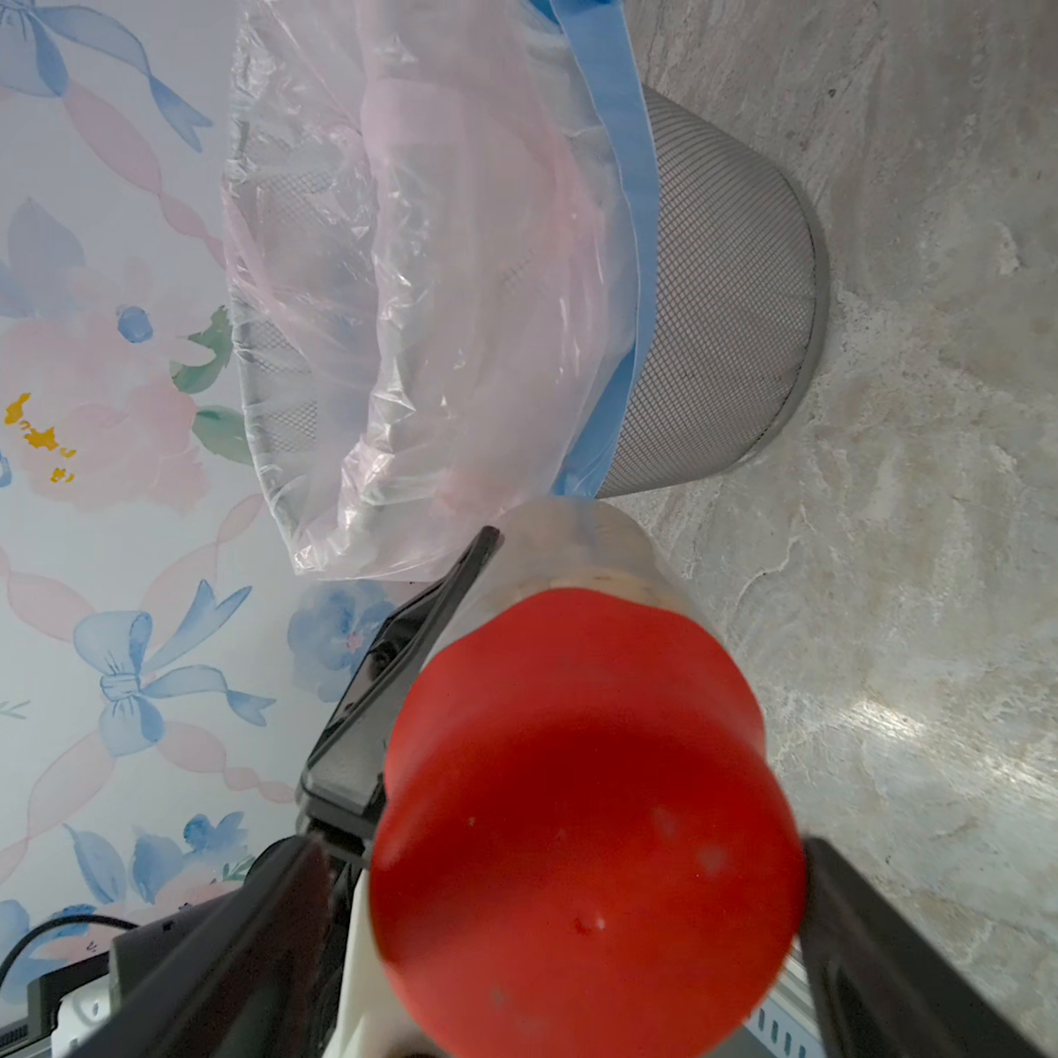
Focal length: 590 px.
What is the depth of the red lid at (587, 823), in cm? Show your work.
True span ≈ 5.7 cm
Edges: (381, 823), (793, 823)
Apparent span = 793 − 381 = 412 px
Depth = focal length × true span / apparent span = 590 × 5.7 / 412 = 8.2 cm
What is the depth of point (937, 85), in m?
0.30
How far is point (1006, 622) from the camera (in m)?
0.30
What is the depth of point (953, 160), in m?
0.30
